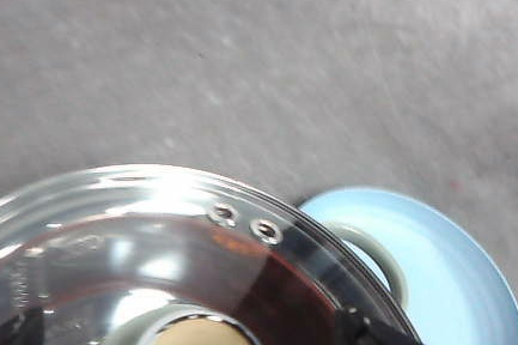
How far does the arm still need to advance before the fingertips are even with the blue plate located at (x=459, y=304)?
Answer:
27.5 centimetres ahead.
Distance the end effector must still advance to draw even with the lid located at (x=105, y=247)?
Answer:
I'd say 13.8 centimetres.
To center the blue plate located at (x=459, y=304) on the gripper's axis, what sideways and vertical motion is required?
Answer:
Move the gripper 21.9 centimetres right and 15.4 centimetres down.
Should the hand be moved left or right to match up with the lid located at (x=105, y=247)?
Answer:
Left, I think.
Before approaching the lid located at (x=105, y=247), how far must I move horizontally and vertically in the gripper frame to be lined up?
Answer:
The sideways and vertical offset from the gripper's axis to the lid located at (x=105, y=247) is 4.3 centimetres left and 4.2 centimetres down.
